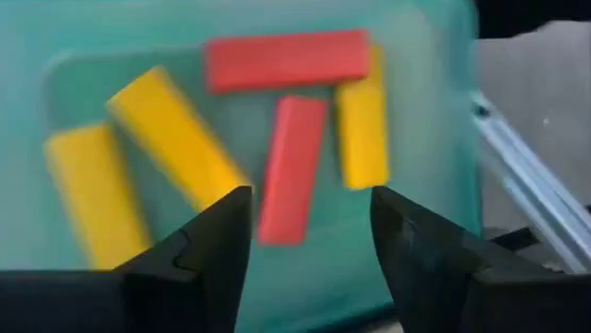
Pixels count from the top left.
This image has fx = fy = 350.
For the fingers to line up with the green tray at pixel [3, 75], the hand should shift 13.5cm to the left.
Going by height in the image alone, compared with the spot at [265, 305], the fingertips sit higher.
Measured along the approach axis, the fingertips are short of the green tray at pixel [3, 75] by 5.7cm.
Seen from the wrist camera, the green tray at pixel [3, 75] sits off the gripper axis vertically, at 3.2cm up.
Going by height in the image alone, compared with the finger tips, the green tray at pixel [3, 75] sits higher.
